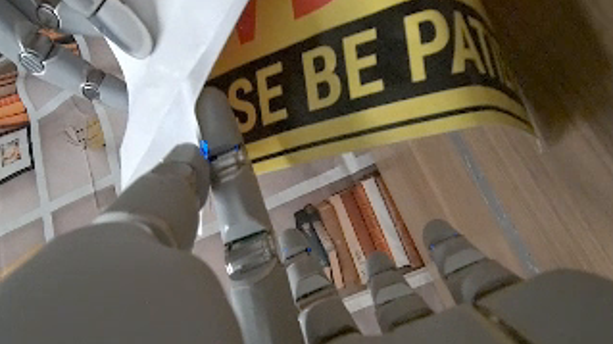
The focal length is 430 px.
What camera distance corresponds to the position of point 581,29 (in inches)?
7.31

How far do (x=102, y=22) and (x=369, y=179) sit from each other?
470mm

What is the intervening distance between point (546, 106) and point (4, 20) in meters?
0.27

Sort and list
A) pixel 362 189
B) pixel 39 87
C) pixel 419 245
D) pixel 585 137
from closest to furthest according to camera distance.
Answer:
pixel 585 137, pixel 419 245, pixel 362 189, pixel 39 87

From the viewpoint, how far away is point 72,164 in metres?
0.73

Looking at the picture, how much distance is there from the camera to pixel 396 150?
493 millimetres

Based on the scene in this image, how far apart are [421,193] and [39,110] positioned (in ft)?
2.41

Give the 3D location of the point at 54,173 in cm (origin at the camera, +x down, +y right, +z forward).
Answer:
(0.4, -45.3, 73.1)

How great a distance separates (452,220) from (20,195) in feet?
2.38

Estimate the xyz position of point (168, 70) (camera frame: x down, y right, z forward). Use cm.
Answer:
(-4.5, -6.8, 20.9)

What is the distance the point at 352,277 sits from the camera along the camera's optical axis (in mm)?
574

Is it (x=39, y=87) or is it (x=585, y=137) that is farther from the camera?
(x=39, y=87)

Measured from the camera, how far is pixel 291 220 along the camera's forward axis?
62.4cm

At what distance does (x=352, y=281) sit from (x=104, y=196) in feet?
1.41

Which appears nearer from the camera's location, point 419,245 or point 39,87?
point 419,245

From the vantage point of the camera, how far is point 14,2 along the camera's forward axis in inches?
8.74

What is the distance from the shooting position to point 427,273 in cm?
55.8

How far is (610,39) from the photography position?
174 millimetres

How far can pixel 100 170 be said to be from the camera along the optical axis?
716mm

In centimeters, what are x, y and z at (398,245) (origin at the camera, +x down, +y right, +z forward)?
(9.3, 12.1, 58.3)

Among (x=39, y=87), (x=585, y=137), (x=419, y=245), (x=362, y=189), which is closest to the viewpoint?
(x=585, y=137)

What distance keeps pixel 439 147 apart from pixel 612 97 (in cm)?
18.9
